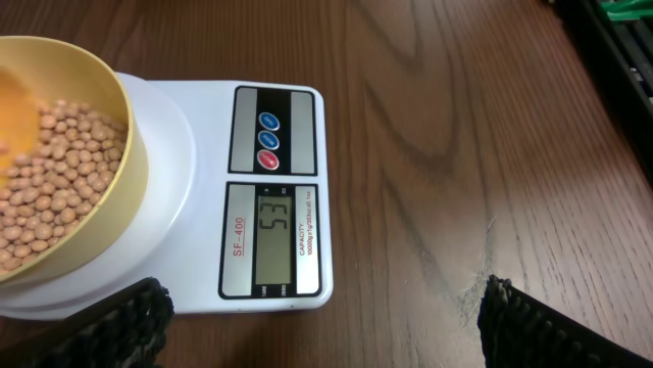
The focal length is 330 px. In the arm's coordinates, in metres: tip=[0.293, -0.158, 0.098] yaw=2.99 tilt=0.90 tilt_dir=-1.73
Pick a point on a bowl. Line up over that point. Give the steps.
Bowl: at (55, 67)
Spot straight below the gripper: (323, 322)
Error right in the picture ~ -0.144 m
Error up in the picture ~ 0.119 m
Picture right, in the arm's axes = (cos(yaw), sin(yaw)) = (cos(2.99), sin(2.99)) = (-0.989, 0.151)
Picture up, in the arm's axes = (-sin(yaw), cos(yaw)) = (-0.151, -0.989)
Move = error right * picture right + error up * picture up = -0.144 * (-0.989, 0.151) + 0.119 * (-0.151, -0.989) = (0.124, -0.139) m
Goal = tip + move = (0.293, -0.158) + (0.124, -0.139) = (0.417, -0.297) m
Distance to move = sqrt(0.124**2 + (-0.139)**2) = 0.186 m
Lined up before moving (within 0.02 m)? 0.186 >= 0.02, so no
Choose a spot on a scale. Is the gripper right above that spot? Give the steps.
Scale: at (228, 233)
Spot straight below the gripper: (323, 322)
Error right in the picture ~ -0.054 m
Error up in the picture ~ 0.045 m
Picture right, in the arm's axes = (cos(yaw), sin(yaw)) = (cos(2.99), sin(2.99)) = (-0.989, 0.151)
Picture up, in the arm's axes = (-sin(yaw), cos(yaw)) = (-0.151, -0.989)
Move = error right * picture right + error up * picture up = -0.054 * (-0.989, 0.151) + 0.045 * (-0.151, -0.989) = (0.047, -0.053) m
Goal = tip + move = (0.293, -0.158) + (0.047, -0.053) = (0.340, -0.211) m
Distance to move = sqrt(0.047**2 + (-0.053)**2) = 0.071 m
Lined up (within 0.02 m)? 0.071 >= 0.02, so no
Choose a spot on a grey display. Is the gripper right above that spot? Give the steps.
Grey display: at (275, 205)
Spot straight below the gripper: (323, 322)
Error right in the picture ~ -0.030 m
Error up in the picture ~ 0.064 m
Picture right, in the arm's axes = (cos(yaw), sin(yaw)) = (cos(2.99), sin(2.99)) = (-0.989, 0.151)
Picture up, in the arm's axes = (-sin(yaw), cos(yaw)) = (-0.151, -0.989)
Move = error right * picture right + error up * picture up = -0.030 * (-0.989, 0.151) + 0.064 * (-0.151, -0.989) = (0.020, -0.068) m
Goal = tip + move = (0.293, -0.158) + (0.020, -0.068) = (0.313, -0.226) m
Distance to move = sqrt(0.020**2 + (-0.068)**2) = 0.071 m
Lined up (within 0.02 m)? 0.071 >= 0.02, so no
